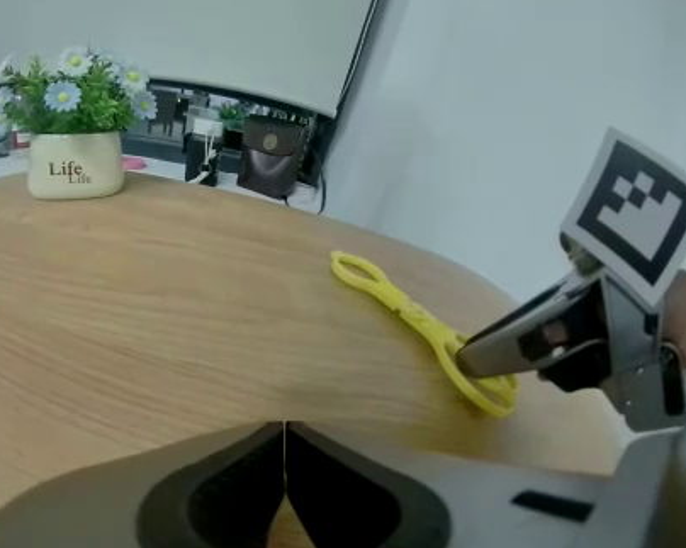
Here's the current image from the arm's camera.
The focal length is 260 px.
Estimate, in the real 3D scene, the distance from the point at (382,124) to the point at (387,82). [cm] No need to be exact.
8 centimeters
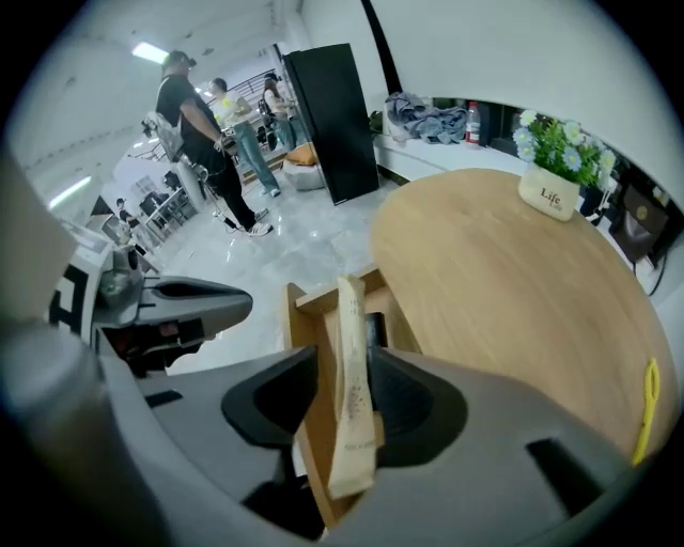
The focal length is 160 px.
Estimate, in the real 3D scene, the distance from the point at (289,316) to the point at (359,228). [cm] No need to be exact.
82 centimeters
